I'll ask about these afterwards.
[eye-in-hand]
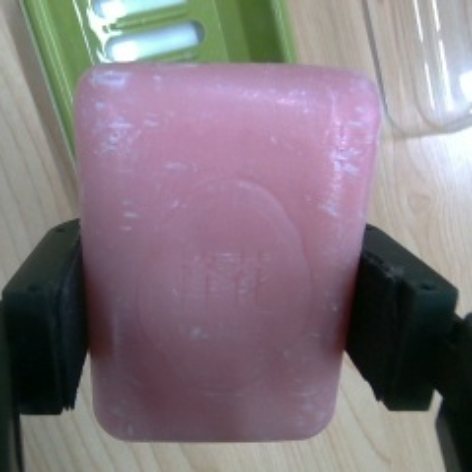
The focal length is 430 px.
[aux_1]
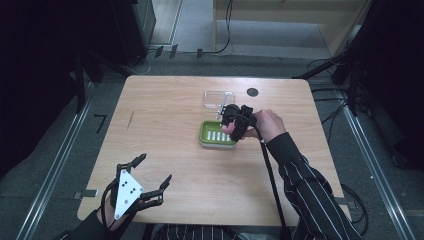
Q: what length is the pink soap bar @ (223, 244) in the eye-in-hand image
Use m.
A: Around 0.067 m.
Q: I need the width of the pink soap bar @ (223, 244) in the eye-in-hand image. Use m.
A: Around 0.047 m.
